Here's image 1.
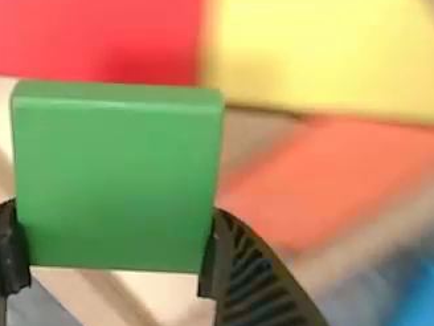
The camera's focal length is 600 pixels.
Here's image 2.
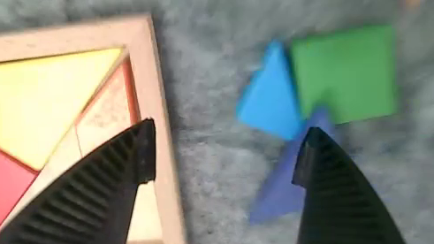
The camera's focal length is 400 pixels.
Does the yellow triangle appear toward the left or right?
left
